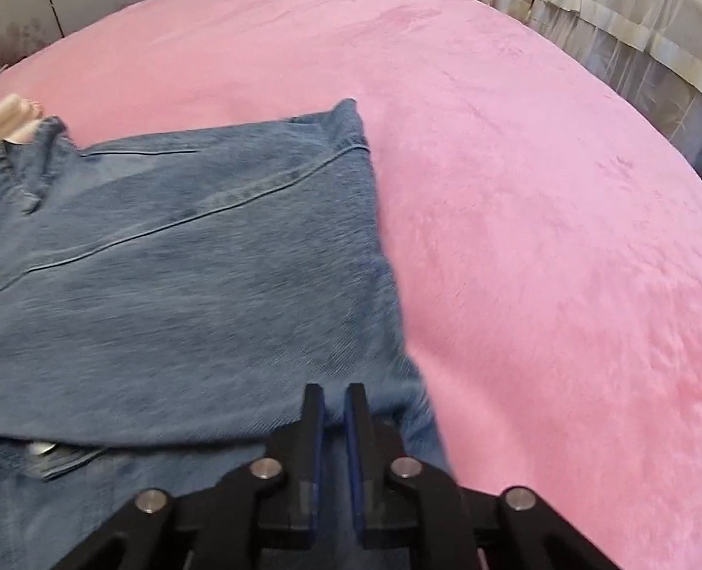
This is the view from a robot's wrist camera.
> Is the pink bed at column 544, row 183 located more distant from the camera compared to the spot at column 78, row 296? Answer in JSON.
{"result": true}
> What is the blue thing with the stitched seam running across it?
It is a denim garment that looks folded over on itself.
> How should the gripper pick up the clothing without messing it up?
Pinch all the layers together at a folded edge and lift slowly so it doesn't come unfolded.
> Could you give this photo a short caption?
Gripper above folded denim on pink plush
